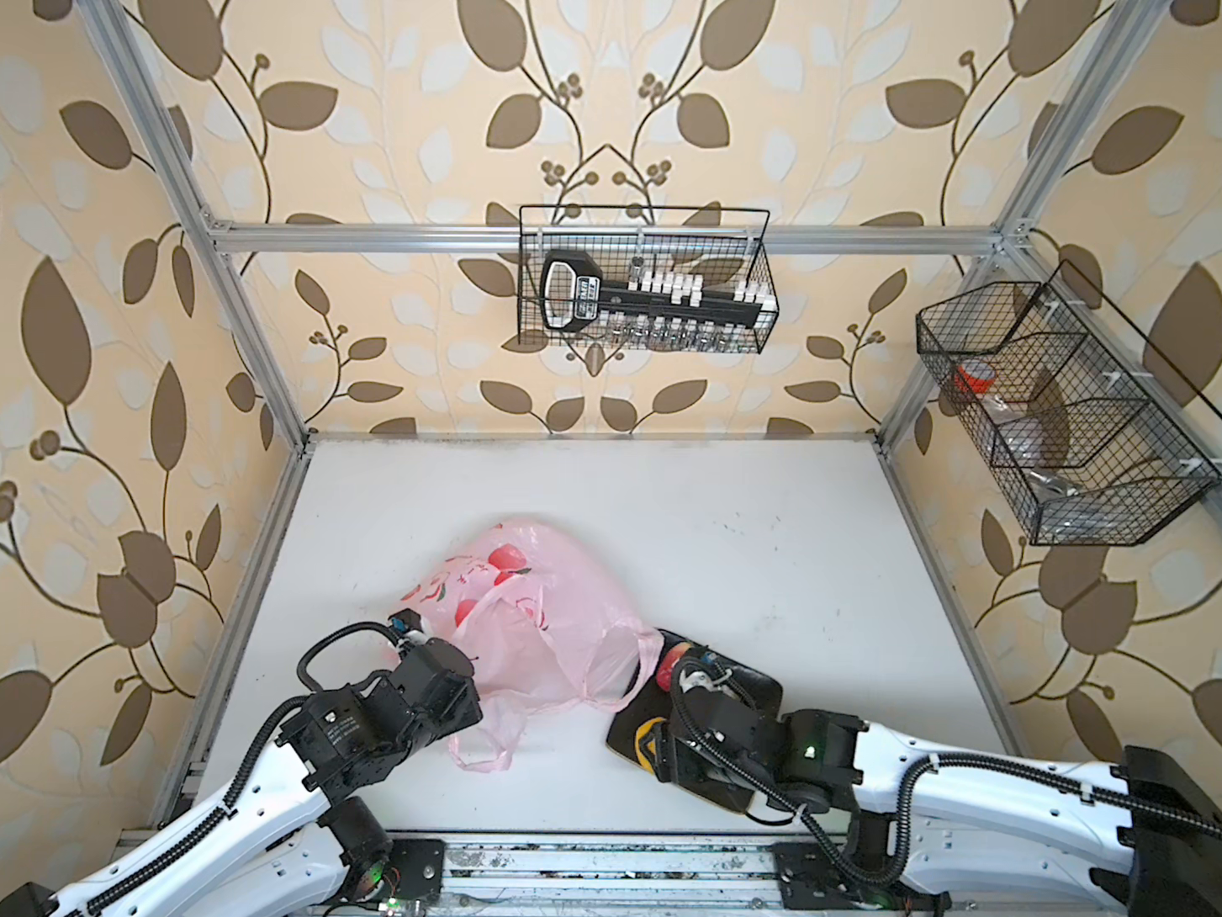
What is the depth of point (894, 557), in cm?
105.4
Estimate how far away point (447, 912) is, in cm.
72.9
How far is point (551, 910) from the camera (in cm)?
73.1
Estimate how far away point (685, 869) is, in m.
0.761
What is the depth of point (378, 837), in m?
0.669
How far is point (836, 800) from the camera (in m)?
0.545
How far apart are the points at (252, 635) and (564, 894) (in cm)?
59.9
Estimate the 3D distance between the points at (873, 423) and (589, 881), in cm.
99.2
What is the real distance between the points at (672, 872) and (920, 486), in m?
0.859
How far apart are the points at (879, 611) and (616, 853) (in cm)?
55.8
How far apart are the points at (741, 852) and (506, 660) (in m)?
0.399
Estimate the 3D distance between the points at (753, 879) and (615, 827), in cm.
17.7
